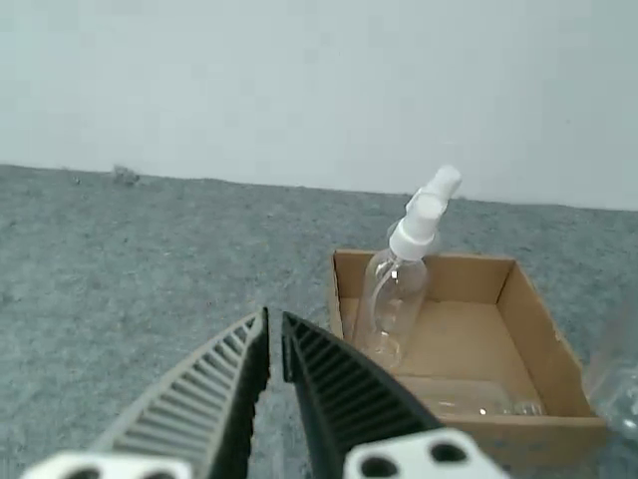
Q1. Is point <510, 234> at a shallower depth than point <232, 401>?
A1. no

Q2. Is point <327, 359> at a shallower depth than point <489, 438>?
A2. yes

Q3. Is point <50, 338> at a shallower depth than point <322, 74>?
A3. yes

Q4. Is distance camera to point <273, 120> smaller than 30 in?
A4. yes

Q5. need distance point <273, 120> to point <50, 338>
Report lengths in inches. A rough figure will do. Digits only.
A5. 14

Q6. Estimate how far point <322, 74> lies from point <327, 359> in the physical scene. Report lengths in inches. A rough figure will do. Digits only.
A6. 19

